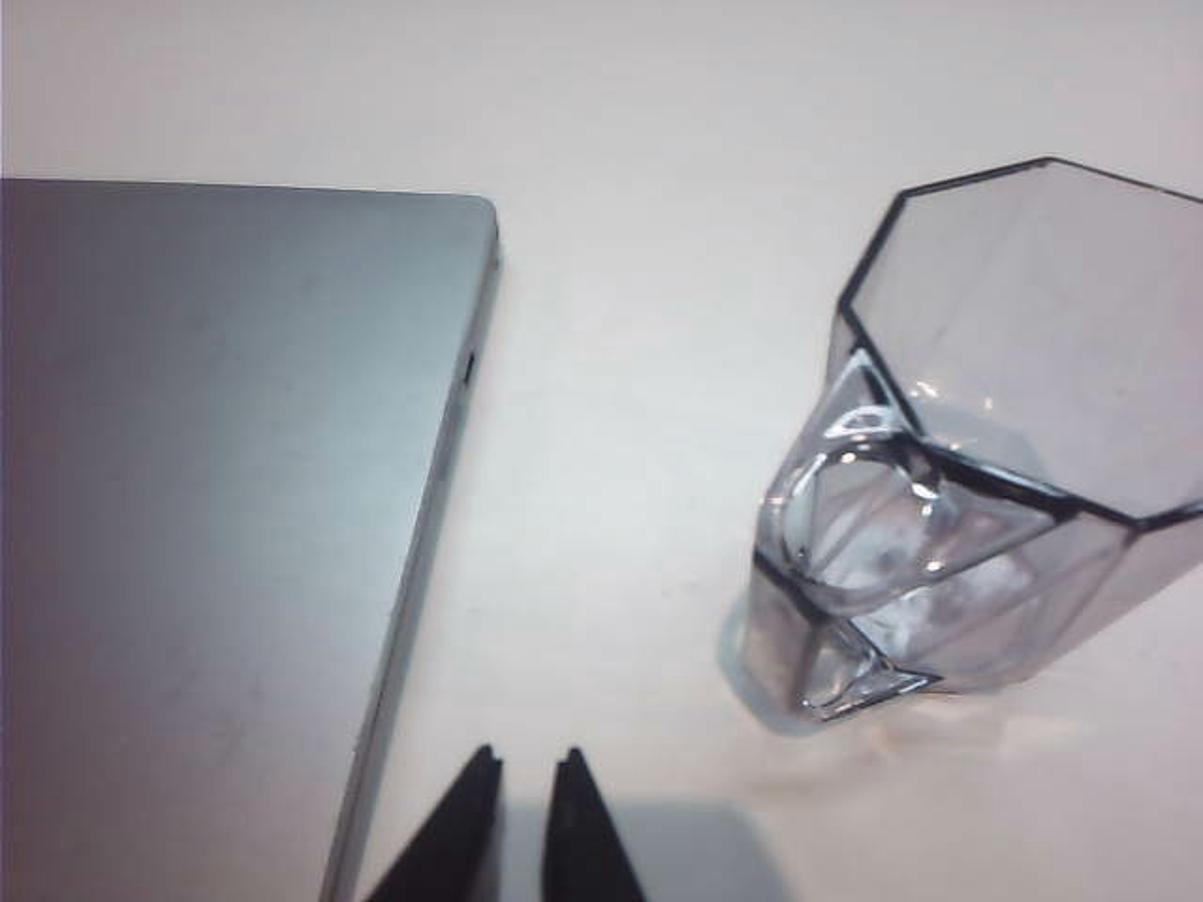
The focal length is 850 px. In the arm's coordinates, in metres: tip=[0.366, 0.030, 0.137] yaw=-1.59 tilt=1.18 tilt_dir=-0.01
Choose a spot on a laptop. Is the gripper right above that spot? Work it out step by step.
Laptop: at (239, 365)
Where the gripper would land: below the picture
Error right in the picture ≈ -0.105 m
Error up in the picture ≈ 0.140 m
Picture right, in the arm's axes = (cos(yaw), sin(yaw)) = (cos(-1.59), sin(-1.59)) = (-0.019, -1.000)
Picture up, in the arm's axes = (-sin(yaw), cos(yaw)) = (1.000, -0.019)
Move = error right * picture right + error up * picture up = -0.105 * (-0.019, -1.000) + 0.140 * (1.000, -0.019) = (0.142, 0.102) m
Goal = tip + move = (0.366, 0.030) + (0.142, 0.102) = (0.508, 0.132) m
Distance to move = sqrt(0.142^2 + 0.102^2) = 0.175 m
Lined up (within 0.02 m)? 0.175 >= 0.02, so no
